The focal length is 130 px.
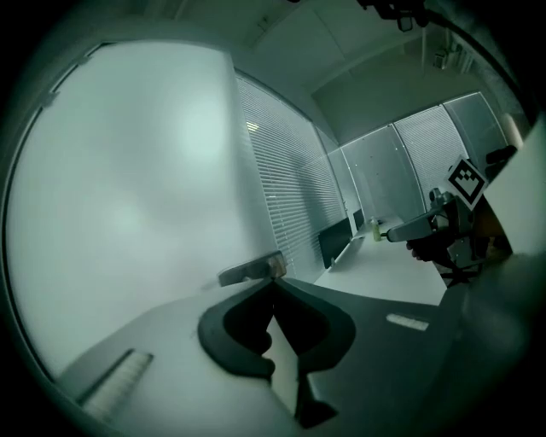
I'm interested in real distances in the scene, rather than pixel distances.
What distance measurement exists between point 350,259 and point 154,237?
100.5cm

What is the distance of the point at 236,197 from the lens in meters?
0.46

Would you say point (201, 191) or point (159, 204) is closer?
point (159, 204)

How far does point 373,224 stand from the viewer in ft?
3.00

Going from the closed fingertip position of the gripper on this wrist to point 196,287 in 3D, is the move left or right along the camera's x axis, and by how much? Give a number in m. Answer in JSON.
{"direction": "left", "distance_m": 0.220}

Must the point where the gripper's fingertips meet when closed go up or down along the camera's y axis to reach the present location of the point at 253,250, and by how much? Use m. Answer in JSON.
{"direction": "down", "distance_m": 0.073}

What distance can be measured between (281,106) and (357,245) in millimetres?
1428

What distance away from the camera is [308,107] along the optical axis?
1488mm

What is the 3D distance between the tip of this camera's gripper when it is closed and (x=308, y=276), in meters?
0.61

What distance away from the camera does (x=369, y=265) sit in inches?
23.34

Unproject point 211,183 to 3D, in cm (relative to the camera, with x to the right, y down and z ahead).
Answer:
(-20.7, -10.9, 39.9)

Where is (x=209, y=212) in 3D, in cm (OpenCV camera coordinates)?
(-19.8, -0.8, 37.7)

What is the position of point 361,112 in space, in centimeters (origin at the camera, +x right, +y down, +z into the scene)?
(163.7, -191.9, 171.4)

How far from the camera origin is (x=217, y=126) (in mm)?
457

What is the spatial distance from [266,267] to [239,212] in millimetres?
229

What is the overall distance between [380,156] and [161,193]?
2799mm

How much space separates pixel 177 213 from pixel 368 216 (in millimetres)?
2659

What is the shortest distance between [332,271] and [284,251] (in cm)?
36.8

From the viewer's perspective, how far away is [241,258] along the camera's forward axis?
412 mm

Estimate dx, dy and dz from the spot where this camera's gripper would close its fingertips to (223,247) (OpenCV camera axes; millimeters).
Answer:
(-162, 49, 273)

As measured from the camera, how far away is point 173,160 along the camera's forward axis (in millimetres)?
323

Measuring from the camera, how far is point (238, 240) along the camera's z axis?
42.3 cm

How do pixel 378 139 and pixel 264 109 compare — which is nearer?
pixel 264 109

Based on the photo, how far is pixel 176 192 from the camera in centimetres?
31.8

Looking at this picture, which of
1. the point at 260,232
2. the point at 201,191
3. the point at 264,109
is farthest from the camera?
the point at 264,109

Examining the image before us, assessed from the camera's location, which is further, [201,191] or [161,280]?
[201,191]

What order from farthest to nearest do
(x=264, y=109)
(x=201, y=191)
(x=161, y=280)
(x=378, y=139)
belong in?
(x=378, y=139) → (x=264, y=109) → (x=201, y=191) → (x=161, y=280)
